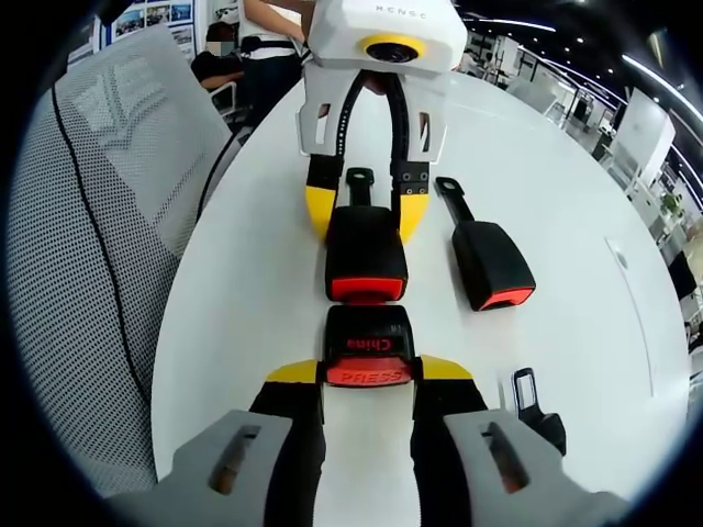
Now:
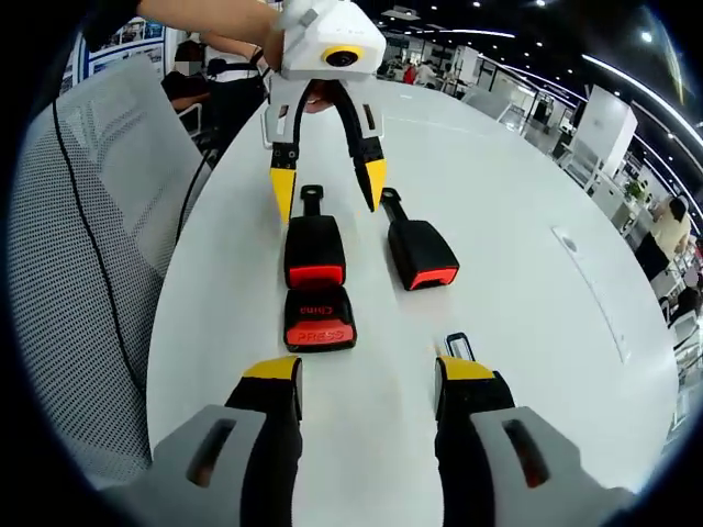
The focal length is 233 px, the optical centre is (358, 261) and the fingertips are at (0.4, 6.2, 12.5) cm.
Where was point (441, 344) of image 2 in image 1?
[506, 381]
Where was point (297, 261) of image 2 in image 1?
[341, 267]
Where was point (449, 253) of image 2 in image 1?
[525, 268]
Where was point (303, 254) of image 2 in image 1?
[350, 257]
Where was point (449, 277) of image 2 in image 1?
[522, 297]
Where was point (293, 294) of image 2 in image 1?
[337, 311]
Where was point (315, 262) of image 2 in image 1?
[367, 271]
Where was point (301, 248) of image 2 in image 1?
[348, 250]
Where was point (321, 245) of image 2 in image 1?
[373, 248]
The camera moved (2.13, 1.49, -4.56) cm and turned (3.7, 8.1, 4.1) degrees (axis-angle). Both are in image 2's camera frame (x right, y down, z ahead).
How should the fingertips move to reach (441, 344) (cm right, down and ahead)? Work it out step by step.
Match in image 1: (506, 381)
Lens distortion: too large to triangulate
Depth by eye ≈ 17.9 cm
Right of the camera ≈ 7.0 cm
Down from the camera ≈ 7.1 cm
Offset = (right, down, depth) - fingertips = (7.0, 7.1, 17.9) - (0.4, 6.2, 12.5) = (6.6, 0.9, 5.4) cm
Between the fingers? no
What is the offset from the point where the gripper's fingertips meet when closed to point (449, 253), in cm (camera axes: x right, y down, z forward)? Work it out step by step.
Match in image 1: (525, 268)
Lens distortion: too large to triangulate
Depth by eye ≈ 20.7 cm
Right of the camera ≈ 8.6 cm
Down from the camera ≈ -0.8 cm
Offset = (right, down, depth) - fingertips = (8.6, -0.8, 20.7) - (0.4, 6.2, 12.5) = (8.2, -7.0, 8.2) cm
Between the fingers? no
